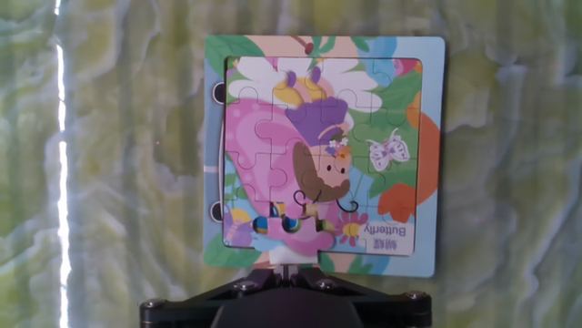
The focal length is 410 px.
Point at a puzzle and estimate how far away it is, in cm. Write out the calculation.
Location: (330, 132)
Edges: (325, 38), (325, 264)
Span in the image = 264 - 38 = 226 px
True span ≈ 14.3 cm
Depth = focal length * true span / span in the image = 410 * 14.3 / 226 = 25.9 cm
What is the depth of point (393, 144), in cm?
25.7
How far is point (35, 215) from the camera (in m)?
0.28
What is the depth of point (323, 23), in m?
0.26
